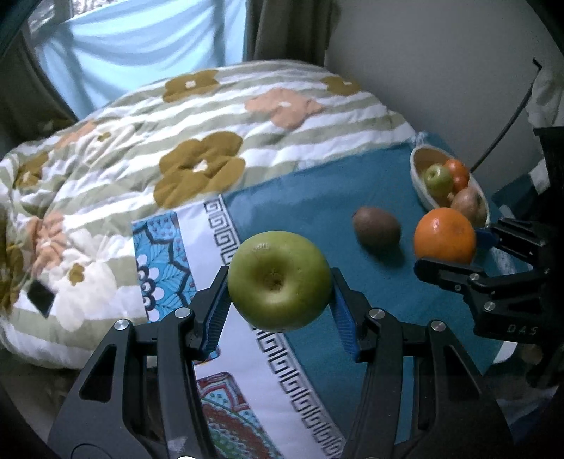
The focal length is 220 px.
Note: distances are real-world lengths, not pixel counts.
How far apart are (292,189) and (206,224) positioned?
12.1 centimetres

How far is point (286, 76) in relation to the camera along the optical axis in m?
0.864

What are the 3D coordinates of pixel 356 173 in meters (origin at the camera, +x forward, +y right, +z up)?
(0.316, 0.118, 0.066)

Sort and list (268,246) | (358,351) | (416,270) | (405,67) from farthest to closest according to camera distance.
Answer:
(405,67) > (416,270) > (268,246) > (358,351)

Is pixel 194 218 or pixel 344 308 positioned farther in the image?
pixel 194 218

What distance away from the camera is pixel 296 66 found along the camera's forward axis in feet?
3.140

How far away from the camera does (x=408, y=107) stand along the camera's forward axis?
856mm

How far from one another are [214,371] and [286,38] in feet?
4.992

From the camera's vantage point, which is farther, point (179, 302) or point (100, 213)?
point (100, 213)

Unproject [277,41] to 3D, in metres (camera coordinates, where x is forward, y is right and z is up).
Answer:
(1.017, -0.018, 1.073)

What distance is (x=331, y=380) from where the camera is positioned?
16.3 cm

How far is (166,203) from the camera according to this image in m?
0.481

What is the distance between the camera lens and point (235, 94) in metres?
0.754

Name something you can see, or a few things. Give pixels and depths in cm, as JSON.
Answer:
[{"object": "smooth green apple", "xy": [278, 280], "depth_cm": 8.7}]

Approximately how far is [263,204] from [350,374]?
222mm

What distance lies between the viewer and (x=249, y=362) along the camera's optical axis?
0.170 metres

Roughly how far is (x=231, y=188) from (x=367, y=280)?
14.73 inches

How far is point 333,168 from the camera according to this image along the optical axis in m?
0.315
